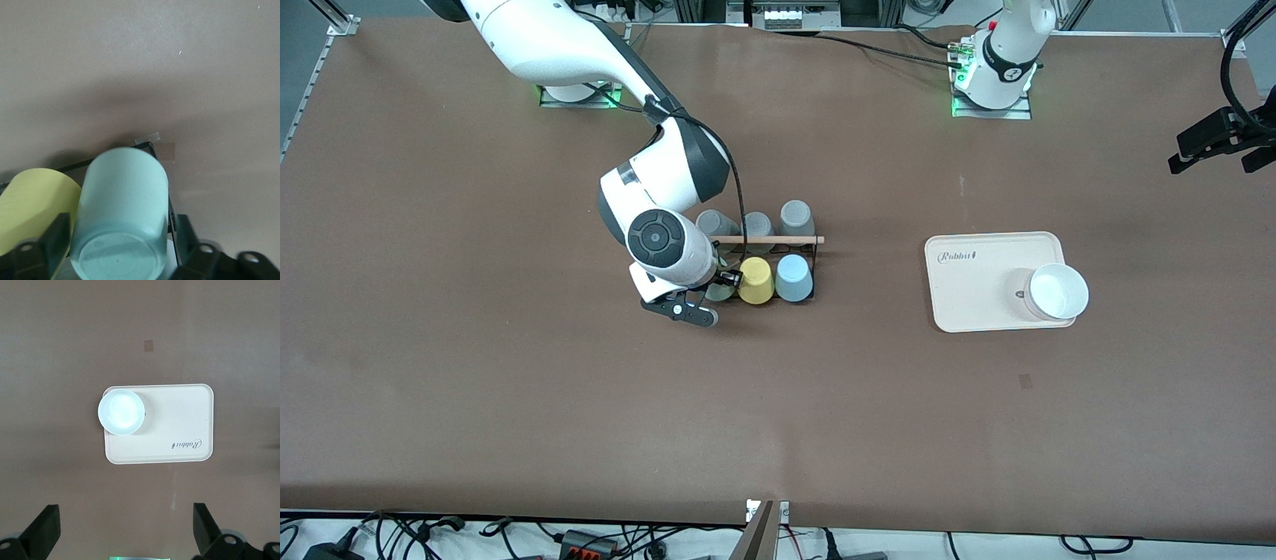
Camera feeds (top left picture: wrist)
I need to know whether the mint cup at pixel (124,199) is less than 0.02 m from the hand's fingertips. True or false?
false
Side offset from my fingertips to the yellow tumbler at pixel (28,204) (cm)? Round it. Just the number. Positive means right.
-7
